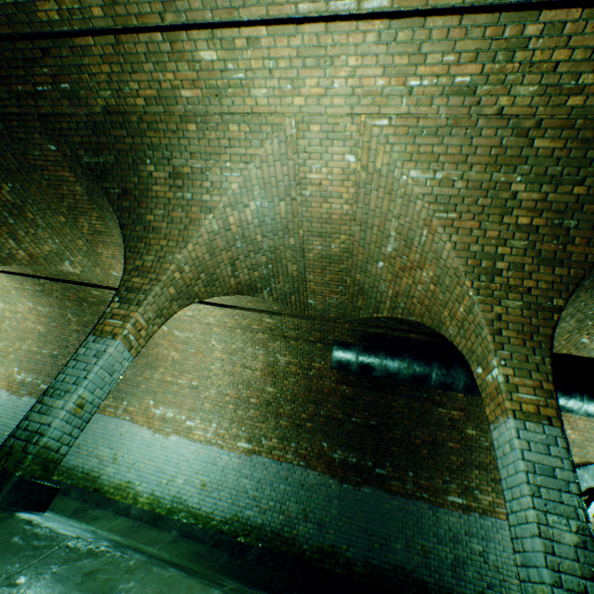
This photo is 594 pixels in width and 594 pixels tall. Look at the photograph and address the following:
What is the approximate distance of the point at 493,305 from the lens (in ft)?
11.6

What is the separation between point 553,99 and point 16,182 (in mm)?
8313

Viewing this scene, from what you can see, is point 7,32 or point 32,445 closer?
point 32,445

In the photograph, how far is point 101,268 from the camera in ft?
24.0

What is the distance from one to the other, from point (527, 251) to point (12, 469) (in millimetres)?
6051

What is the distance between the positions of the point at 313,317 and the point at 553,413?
14.7ft

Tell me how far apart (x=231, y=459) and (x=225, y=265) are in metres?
5.13

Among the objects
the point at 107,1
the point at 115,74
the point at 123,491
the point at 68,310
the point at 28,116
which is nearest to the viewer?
the point at 107,1

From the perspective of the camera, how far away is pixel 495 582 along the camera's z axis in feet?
18.6

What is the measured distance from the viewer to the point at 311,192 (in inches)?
176

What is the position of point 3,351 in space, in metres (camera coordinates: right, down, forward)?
(-9.81, 1.81, 9.92)

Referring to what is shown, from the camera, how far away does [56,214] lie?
6.19 metres

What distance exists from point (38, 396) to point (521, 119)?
41.4ft

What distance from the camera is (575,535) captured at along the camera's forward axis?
2.31 metres

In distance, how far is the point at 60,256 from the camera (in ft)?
22.6

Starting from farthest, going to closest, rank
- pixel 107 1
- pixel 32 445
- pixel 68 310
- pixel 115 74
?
1. pixel 68 310
2. pixel 115 74
3. pixel 107 1
4. pixel 32 445

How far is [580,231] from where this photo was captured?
3.45m

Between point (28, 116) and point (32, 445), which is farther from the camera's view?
point (28, 116)

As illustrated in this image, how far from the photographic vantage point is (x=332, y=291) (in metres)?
5.99

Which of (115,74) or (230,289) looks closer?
(115,74)

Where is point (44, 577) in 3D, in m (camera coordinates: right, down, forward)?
(-1.66, 1.85, 1.96)

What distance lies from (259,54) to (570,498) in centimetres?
516

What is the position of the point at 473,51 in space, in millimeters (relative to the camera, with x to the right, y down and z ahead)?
(1688, -2344, 2836)
